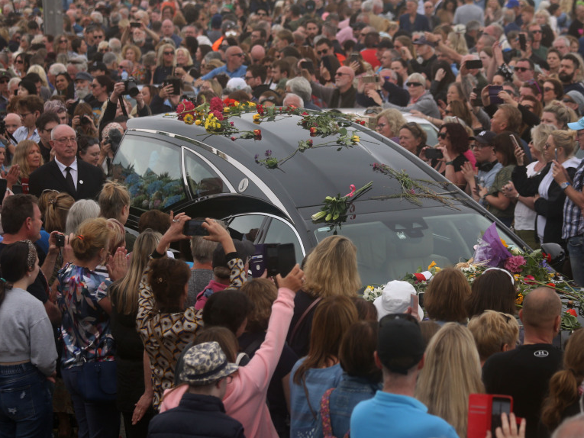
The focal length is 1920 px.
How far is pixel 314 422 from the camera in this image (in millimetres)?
8918

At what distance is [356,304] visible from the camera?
31.1ft

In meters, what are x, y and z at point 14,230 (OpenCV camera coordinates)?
(-1.73, 0.07, 12.04)

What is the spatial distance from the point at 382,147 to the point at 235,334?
19.6ft

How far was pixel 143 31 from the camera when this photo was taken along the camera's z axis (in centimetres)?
3927

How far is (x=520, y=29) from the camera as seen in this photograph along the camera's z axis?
38.6 m

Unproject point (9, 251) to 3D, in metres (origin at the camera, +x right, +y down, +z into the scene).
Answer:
(-1.63, 0.19, 11.13)

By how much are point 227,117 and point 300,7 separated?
32.0 metres

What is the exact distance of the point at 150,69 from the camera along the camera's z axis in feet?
98.3

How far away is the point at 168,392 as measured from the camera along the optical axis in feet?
29.2

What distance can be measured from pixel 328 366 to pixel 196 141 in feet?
24.3

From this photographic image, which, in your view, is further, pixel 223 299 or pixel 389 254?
pixel 389 254

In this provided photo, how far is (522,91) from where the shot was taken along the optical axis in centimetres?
2186

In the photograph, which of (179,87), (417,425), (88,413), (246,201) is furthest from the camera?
(179,87)

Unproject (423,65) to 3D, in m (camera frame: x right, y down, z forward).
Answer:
(2.13, -2.49, 31.04)

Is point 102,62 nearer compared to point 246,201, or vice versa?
point 246,201

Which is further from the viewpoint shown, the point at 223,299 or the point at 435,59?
the point at 435,59

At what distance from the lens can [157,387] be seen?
10595 mm

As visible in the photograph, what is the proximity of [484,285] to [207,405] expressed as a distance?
2807 mm

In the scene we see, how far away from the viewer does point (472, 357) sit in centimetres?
815

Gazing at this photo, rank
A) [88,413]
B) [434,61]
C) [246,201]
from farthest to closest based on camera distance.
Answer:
[434,61], [246,201], [88,413]

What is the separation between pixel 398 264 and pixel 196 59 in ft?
73.3

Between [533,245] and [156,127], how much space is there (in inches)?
142
